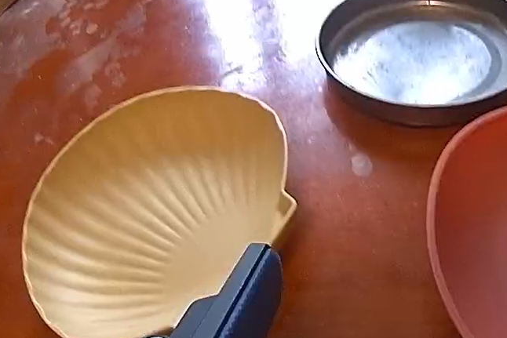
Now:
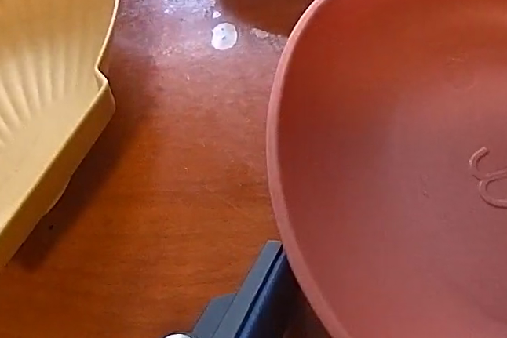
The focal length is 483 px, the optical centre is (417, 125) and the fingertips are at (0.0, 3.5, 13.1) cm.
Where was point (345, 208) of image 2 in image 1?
[477, 290]
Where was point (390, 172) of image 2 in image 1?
[498, 266]
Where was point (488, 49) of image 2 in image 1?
out of view
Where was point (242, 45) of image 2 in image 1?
[377, 173]
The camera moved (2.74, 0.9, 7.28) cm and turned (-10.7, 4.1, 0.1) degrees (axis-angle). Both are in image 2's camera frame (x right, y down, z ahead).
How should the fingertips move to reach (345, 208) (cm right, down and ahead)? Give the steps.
Same point in image 1: (477, 290)
Lens distortion: small
Corrected for the turn = (477, 290) rotated by (10.7, -4.1, -0.1) degrees = (440, 193)
Parallax in x = 440 - 345 = 95 px
Pixels from centre = 440 - 417 = 23 px
Depth = (focal length · move right - pixels from centre · move ahead) / parallax = (483 · 2.74 - 23 · 7.28) / 95 = (1323.42 - 167.44) / 95 = 1155.98 / 95 = 12.2 cm
Right of the camera = (x - centre x) · depth / focal length = (345 - 417) · 12.2 / 483 = -1.8 cm
Down from the camera = (y - centre y) · depth / focal length = (208 - 125) · 12.2 / 483 = 2.1 cm
Offset = (right, down, depth) - fingertips = (-1.8, 2.1, 12.2) - (0.0, 3.5, 13.1) = (-1.8, -1.4, -0.9) cm
If I closed now, would that point be between the fingertips? maybe
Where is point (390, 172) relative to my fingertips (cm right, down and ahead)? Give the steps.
Same point in image 1: (498, 266)
Lens distortion: small
Corrected for the turn = (498, 266) rotated by (10.7, -4.1, -0.1) degrees = (461, 171)
Parallax in x = 461 - 390 = 71 px
Pixels from centre = 461 - 417 = 44 px
Depth = (focal length · move right - pixels from centre · move ahead) / parallax = (483 · 2.74 - 44 · 7.28) / 71 = (1323.42 - 320.32) / 71 = 1003.1 / 71 = 14.1 cm
Right of the camera = (x - centre x) · depth / focal length = (390 - 417) · 14.1 / 483 = -0.8 cm
Down from the camera = (y - centre y) · depth / focal length = (172 - 125) · 14.1 / 483 = 1.4 cm
Offset = (right, down, depth) - fingertips = (-0.8, 1.4, 14.1) - (0.0, 3.5, 13.1) = (-0.8, -2.1, 1.0) cm
If I closed now, would that point be between the fingertips? no
